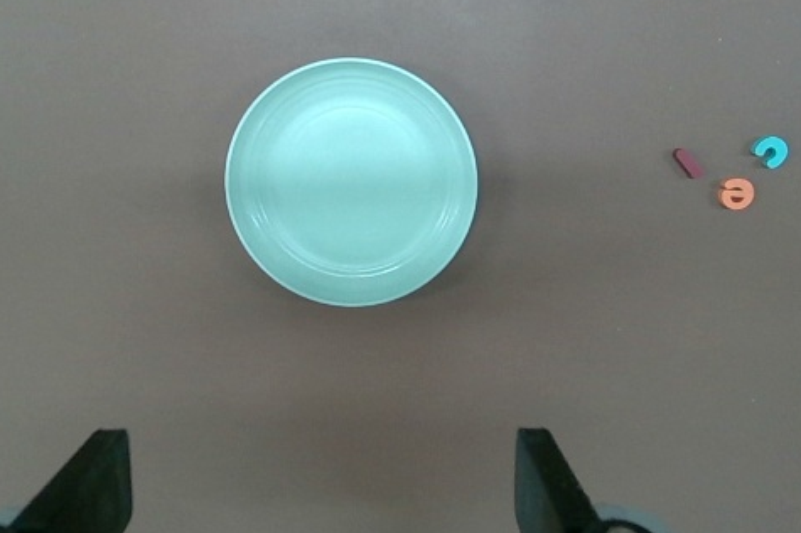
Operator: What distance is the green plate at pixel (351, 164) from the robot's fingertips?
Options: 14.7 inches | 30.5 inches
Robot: 14.7 inches
